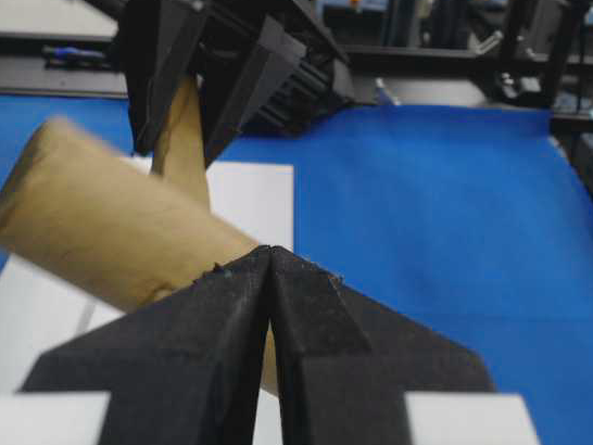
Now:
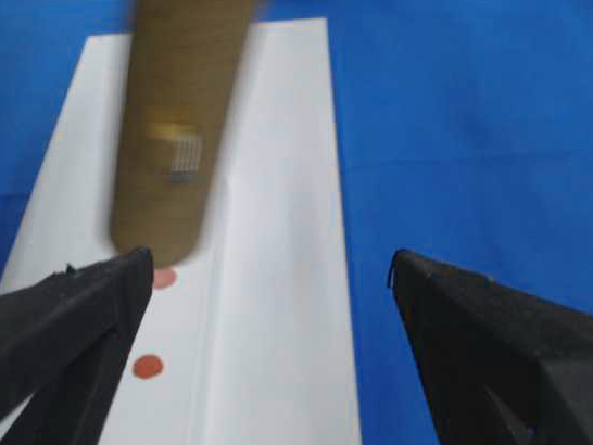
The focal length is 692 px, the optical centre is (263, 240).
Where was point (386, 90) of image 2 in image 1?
[343, 240]
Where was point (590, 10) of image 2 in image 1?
[533, 188]
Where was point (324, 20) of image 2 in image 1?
[291, 168]
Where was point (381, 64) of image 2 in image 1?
[341, 215]
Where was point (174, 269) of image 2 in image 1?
hidden
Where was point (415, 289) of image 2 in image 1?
on the gripper
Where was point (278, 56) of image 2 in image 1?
[245, 196]
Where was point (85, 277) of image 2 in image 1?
on the gripper
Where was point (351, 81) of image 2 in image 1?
[312, 228]
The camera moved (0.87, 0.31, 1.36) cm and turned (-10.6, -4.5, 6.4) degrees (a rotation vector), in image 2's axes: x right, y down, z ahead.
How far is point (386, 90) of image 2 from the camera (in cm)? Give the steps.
Same point in image 1: (343, 240)
Lens distortion: small
Corrected for the turn = (343, 240) rotated by (10.6, 4.5, -6.4) degrees = (393, 97)
Parallax in x = 393 - 386 = 7 px, too small to triangulate
Depth ≈ 54.7 cm
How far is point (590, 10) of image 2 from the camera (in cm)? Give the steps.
Same point in image 1: (533, 188)
Lens distortion: small
Corrected for the turn = (533, 188) rotated by (10.6, 4.5, -6.4) degrees = (594, 16)
Parallax in y = 16 - 10 = 6 px, too small to triangulate
Depth ≈ 59.8 cm
